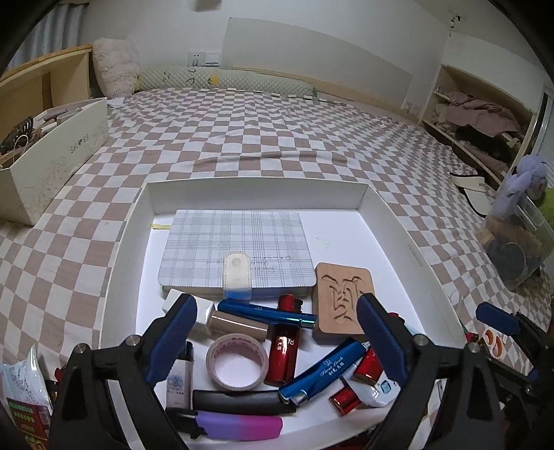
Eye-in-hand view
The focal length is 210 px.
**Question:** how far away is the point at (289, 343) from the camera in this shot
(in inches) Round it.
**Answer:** 6 in

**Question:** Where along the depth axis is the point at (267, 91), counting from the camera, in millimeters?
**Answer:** 815 mm

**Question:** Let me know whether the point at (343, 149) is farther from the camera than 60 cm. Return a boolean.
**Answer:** false

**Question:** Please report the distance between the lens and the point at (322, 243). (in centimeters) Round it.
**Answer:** 26 cm

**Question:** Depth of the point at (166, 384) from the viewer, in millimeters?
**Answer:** 125 mm

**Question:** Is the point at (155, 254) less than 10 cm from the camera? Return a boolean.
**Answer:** false

